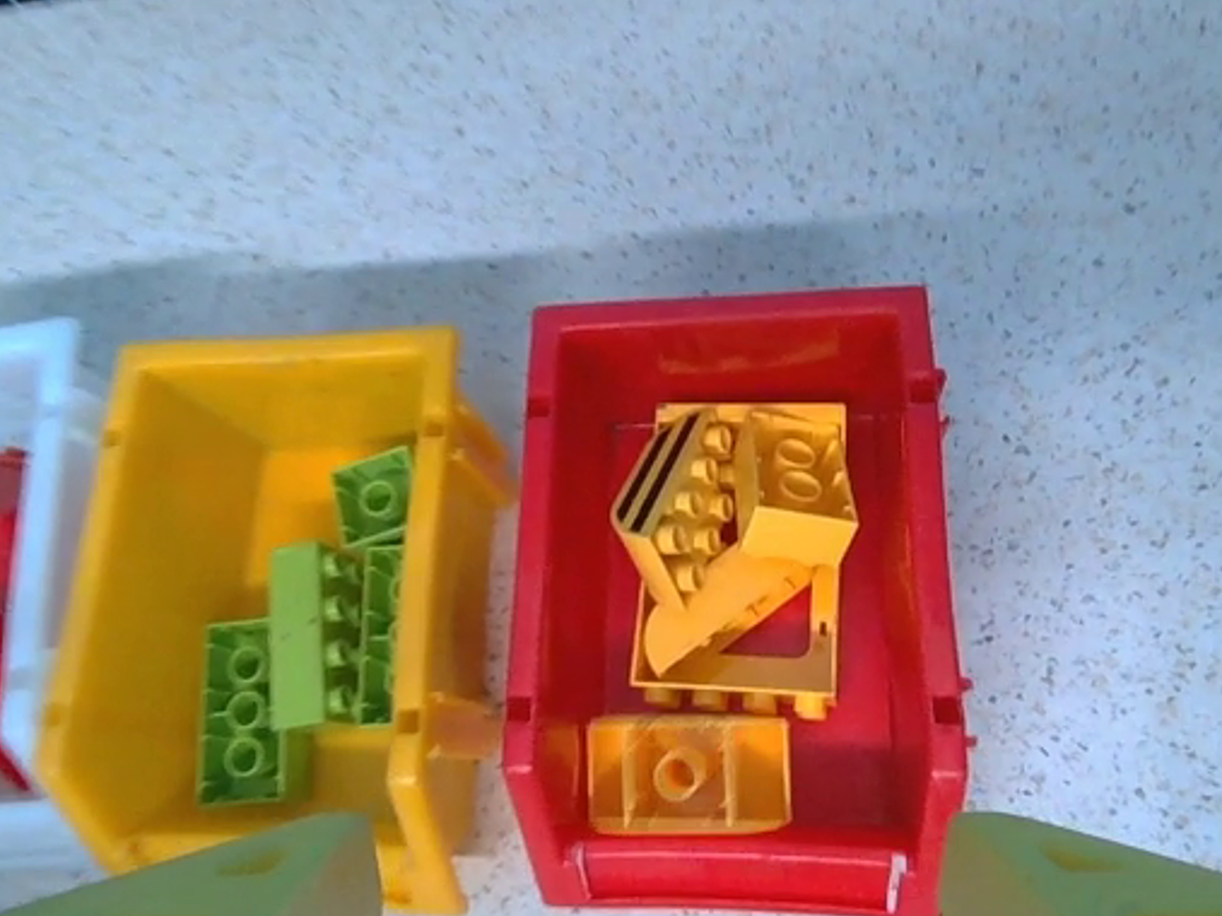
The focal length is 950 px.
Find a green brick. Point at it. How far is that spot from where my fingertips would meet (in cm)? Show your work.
Where the fingertips would meet: at (656, 859), depth ≈ 9.3 cm
Green brick: at (249, 762), depth ≈ 32.8 cm
Ahead = object depth - fingertip depth = 32.8 - 9.3 = 23.5 cm
Right of the fingertips ≈ -13.9 cm
Down from the fingertips ≈ 5.4 cm
Distance = sqrt(ahead^2 + right^2 + down^2) = sqrt(23.5^2 + (-13.9)^2 + 5.4^2) = 27.8 cm
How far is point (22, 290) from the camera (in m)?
0.431
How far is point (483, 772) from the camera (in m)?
0.333
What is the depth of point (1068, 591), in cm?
31.9
